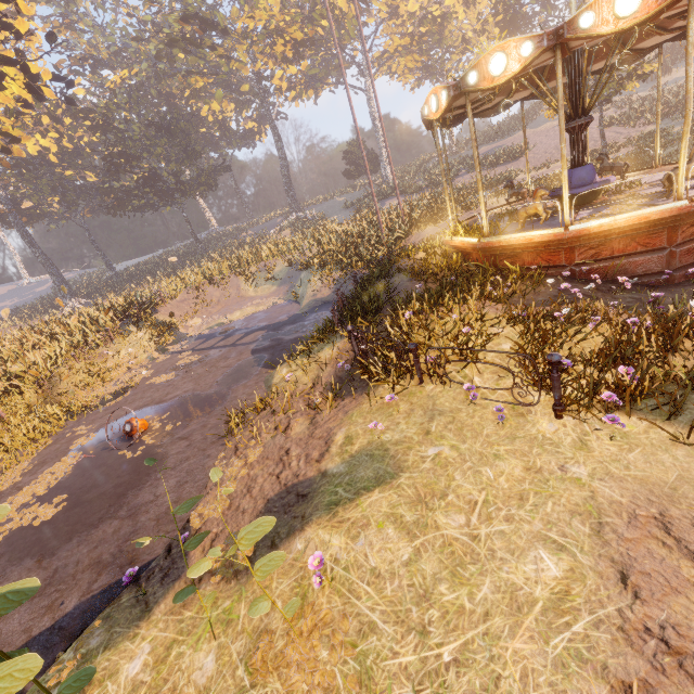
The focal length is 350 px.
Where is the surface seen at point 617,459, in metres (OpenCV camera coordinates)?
(2.86, 1.18, 3.66)

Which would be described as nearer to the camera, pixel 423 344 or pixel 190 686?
pixel 190 686

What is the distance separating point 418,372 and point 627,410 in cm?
267

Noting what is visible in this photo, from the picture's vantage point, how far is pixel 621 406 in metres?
4.20

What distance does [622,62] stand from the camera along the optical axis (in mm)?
10984

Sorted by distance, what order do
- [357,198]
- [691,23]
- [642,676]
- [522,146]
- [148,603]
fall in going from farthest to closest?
1. [357,198]
2. [522,146]
3. [691,23]
4. [148,603]
5. [642,676]

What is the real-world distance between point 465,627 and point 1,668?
312cm

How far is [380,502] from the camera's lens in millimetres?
4043

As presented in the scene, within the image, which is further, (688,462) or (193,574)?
(688,462)

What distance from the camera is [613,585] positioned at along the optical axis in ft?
8.80

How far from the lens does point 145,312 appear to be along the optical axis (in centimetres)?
1845

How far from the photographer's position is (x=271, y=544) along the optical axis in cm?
430

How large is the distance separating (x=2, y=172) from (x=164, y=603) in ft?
175

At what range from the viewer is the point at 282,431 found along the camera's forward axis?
6.59m

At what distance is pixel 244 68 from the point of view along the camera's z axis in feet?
123

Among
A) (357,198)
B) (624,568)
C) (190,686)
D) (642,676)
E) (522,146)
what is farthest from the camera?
(357,198)

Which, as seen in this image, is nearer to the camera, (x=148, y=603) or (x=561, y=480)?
(x=561, y=480)

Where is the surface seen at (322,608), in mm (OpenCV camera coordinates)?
(-225, 2413, 3197)

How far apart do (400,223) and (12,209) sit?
151 ft

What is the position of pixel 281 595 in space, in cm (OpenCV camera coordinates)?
(-67, 253, 353)

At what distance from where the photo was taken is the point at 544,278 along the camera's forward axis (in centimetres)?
844

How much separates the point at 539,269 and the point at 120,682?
32.4 feet

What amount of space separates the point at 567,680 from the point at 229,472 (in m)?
5.16
